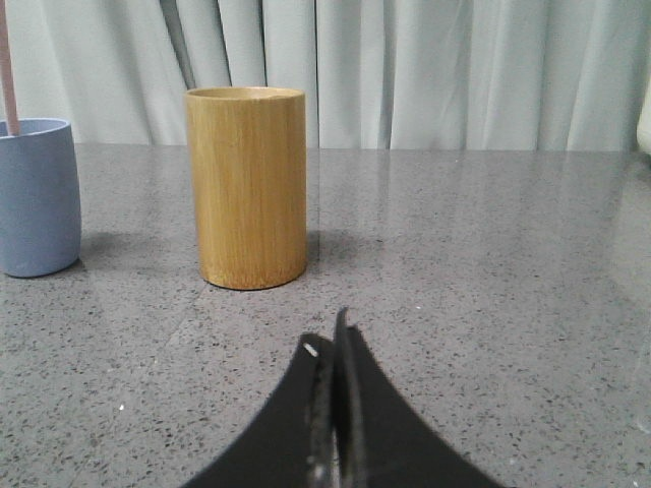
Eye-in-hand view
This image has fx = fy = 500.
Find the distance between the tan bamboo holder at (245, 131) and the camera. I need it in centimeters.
31.0 cm.
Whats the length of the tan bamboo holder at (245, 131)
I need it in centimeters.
14.9 cm.
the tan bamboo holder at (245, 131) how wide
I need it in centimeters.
7.6 cm.
